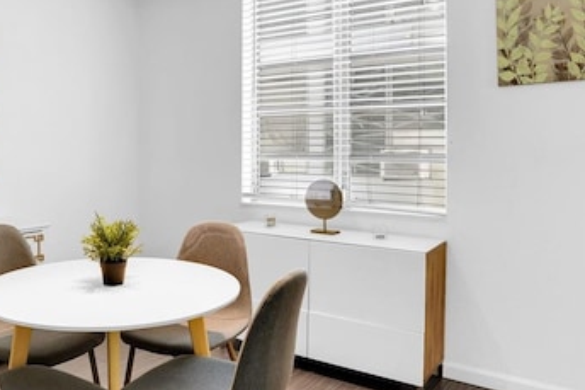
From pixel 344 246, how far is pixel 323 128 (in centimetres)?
90

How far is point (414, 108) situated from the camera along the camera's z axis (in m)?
3.52

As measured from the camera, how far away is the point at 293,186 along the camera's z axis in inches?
156

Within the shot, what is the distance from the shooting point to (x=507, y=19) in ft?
10.5

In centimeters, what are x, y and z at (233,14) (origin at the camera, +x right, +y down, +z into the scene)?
(-44, -134, 406)

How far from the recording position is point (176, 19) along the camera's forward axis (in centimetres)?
432

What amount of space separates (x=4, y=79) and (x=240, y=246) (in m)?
2.08

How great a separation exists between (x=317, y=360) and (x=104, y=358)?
1.30 m

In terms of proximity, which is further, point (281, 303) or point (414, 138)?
point (414, 138)

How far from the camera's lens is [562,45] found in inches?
122

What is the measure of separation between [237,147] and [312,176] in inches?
24.7

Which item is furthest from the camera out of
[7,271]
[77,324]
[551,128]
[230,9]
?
[230,9]

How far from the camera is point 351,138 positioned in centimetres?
372

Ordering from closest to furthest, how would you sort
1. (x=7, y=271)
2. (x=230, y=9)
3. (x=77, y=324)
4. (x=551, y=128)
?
(x=77, y=324)
(x=7, y=271)
(x=551, y=128)
(x=230, y=9)

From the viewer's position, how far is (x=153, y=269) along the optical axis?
2431 mm

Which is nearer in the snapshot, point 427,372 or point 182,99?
point 427,372

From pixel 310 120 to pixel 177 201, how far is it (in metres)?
1.31

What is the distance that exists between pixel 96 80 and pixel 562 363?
3.51 meters

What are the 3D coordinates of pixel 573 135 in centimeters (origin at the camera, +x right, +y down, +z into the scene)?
(140, -32, 312)

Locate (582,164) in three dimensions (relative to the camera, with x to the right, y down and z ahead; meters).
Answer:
(1.43, -0.17, 3.12)

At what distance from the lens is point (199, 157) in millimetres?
4284

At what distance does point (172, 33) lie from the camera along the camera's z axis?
4342 millimetres

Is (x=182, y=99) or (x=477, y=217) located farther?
(x=182, y=99)
